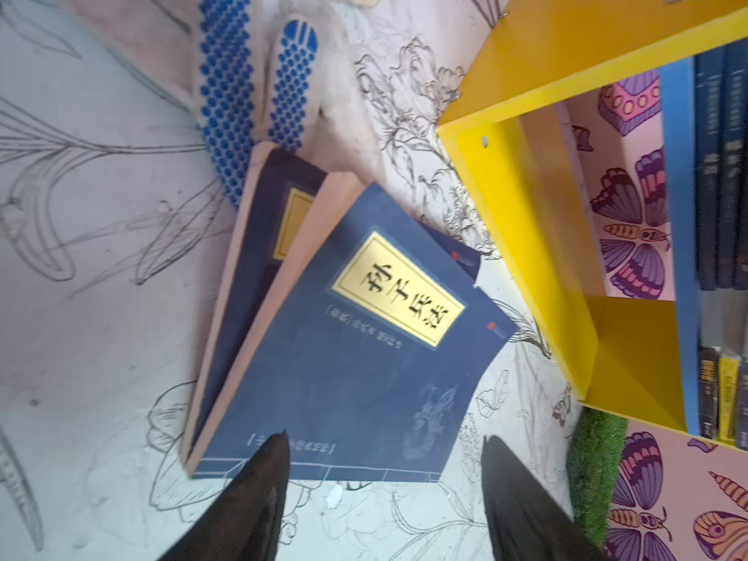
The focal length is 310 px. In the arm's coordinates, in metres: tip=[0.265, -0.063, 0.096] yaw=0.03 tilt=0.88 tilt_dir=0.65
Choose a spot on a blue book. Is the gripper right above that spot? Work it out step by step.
Blue book: pixel (375, 337)
Where the gripper would land: (279, 398)
Error right in the picture ≈ 0.048 m
Error up in the picture ≈ 0.020 m
Picture right, in the arm's axes = (cos(yaw), sin(yaw)) = (cos(0.03), sin(0.03)) = (1.000, 0.030)
Picture up, in the arm's axes = (-sin(yaw), cos(yaw)) = (-0.030, 1.000)
Move = error right × picture right + error up × picture up = 0.048 × (1.000, 0.030) + 0.020 × (-0.030, 1.000) = (0.047, 0.021) m
Target = tip + move = (0.265, -0.063) + (0.047, 0.021) = (0.312, -0.042) m
Distance to move = √(0.047² + 0.021²) = 0.051 m
Lined up (within 0.02 m)? 0.051 ≥ 0.02, so no
